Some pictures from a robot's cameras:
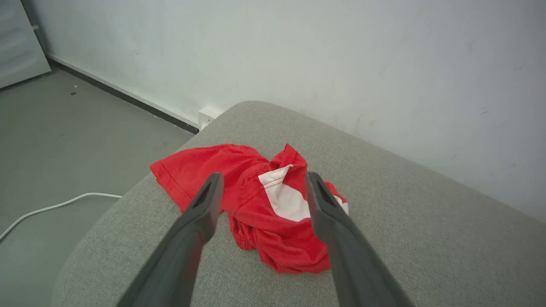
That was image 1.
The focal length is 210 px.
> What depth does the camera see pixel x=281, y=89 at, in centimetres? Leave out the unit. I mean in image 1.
64.3
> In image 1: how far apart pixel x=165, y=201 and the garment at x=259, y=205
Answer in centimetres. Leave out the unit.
14.2
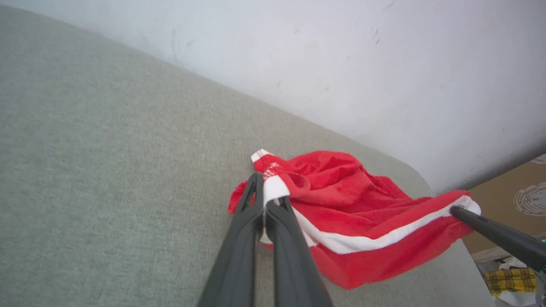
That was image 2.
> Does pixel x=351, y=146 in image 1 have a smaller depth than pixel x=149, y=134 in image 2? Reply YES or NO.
NO.
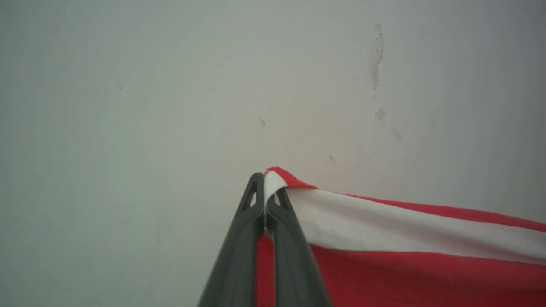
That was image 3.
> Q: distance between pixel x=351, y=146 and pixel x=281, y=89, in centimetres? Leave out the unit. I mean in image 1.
29.9
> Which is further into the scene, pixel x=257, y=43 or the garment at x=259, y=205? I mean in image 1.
pixel x=257, y=43
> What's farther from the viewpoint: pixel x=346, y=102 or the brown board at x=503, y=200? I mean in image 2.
brown board at x=503, y=200
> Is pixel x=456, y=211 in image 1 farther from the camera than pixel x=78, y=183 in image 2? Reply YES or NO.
YES.
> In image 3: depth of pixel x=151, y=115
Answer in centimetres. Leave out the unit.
29.9
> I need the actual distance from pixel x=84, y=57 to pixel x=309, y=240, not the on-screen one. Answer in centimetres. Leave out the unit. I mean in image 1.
133.4
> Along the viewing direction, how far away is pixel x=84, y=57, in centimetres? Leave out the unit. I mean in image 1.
98.1
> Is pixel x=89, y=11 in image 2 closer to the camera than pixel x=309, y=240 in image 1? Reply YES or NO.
NO.
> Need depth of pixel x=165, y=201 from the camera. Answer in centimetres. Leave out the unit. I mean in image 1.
28.5
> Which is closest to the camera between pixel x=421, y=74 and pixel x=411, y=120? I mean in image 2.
pixel x=421, y=74
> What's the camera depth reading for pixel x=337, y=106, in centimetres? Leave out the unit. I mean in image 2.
61.4
